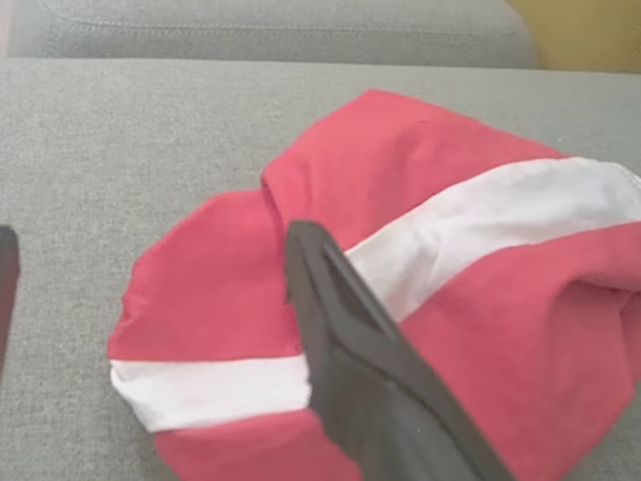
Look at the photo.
**Question:** The spot at pixel 562,7 is how far from the camera (millimetres)?
**Answer:** 814

**Question:** Need depth of the spot at pixel 381,420 from the camera. Measure in millimetres.
**Answer:** 80

**Question:** Quick one: depth of the spot at pixel 575,266 (millimetres)?
**Answer:** 249

